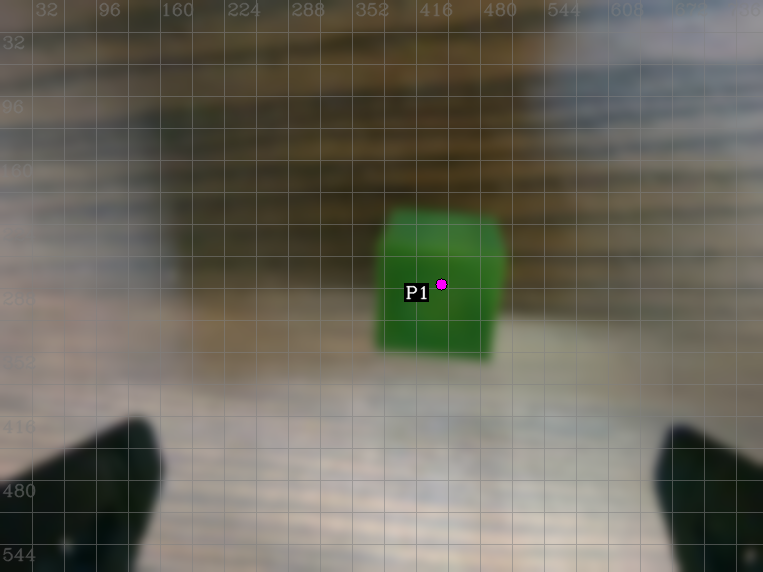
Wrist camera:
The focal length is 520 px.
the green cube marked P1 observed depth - 10.4 cm
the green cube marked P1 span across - 2.5 cm
